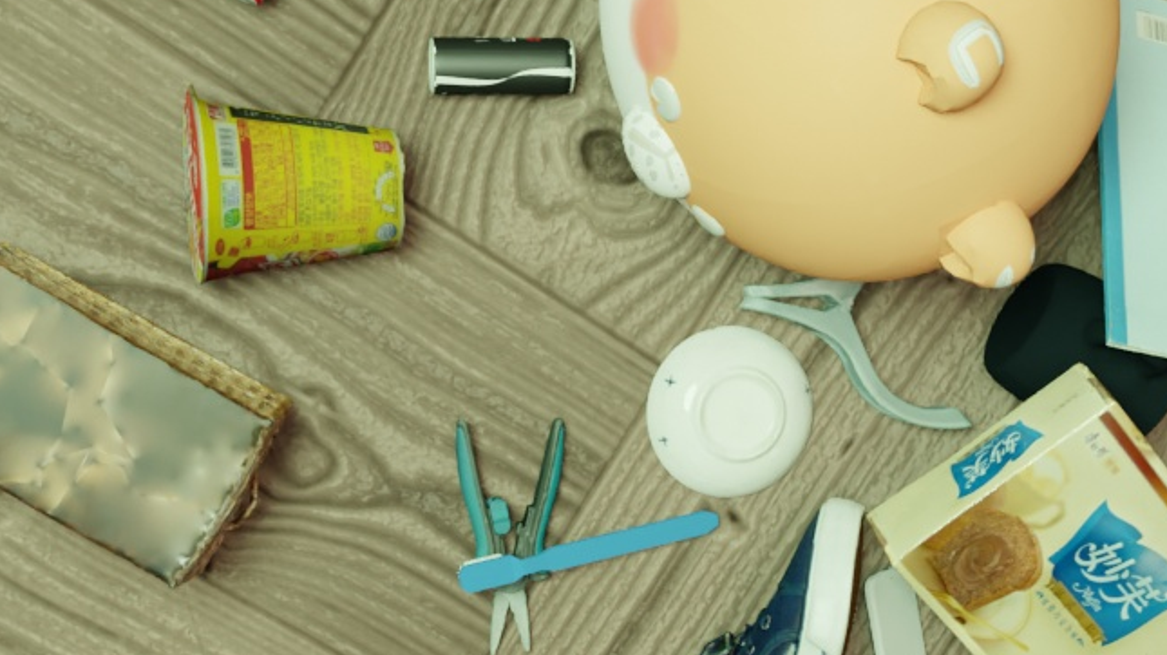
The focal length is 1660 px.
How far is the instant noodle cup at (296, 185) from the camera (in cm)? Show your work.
Endpoints: (187, 182), (404, 182)
True span ~ 11.9 cm
Apparent span = 404 - 187 = 217 px
Depth = focal length * true span / apparent span = 1660 * 11.9 / 217 = 91.0 cm
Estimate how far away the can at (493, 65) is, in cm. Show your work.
Endpoints: (428, 65), (576, 65)
True span ~ 8.4 cm
Apparent span = 576 - 428 = 148 px
Depth = focal length * true span / apparent span = 1660 * 8.4 / 148 = 94.2 cm
